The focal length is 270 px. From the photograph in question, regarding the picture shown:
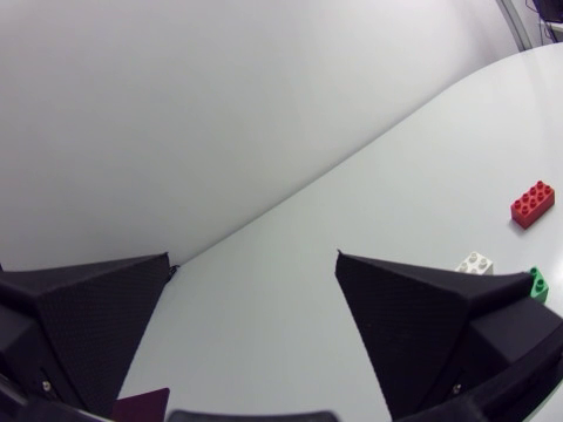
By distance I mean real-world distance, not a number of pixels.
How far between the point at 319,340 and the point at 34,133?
3.502ft

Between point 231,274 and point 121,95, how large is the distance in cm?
61.5

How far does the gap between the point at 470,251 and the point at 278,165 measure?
60.6cm

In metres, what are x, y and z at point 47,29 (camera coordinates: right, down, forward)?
(-0.799, -0.624, 0.483)

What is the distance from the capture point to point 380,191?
508 mm

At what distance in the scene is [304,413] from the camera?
21.0cm

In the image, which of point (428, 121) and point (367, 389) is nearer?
point (367, 389)

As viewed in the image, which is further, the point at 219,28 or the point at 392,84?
the point at 392,84

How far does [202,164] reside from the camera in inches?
29.52

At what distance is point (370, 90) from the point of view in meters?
0.746

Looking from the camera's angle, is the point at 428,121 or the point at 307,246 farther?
the point at 428,121

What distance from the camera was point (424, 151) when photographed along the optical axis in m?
0.518

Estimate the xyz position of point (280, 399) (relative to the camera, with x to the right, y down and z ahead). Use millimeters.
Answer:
(6, 206, 240)

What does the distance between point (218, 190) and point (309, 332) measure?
1.844 ft

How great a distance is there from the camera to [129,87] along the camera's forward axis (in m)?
0.638

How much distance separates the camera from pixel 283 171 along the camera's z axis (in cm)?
79.0

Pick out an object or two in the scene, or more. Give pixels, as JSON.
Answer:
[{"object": "red brick", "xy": [533, 203]}]

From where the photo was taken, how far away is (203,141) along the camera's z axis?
0.728 m
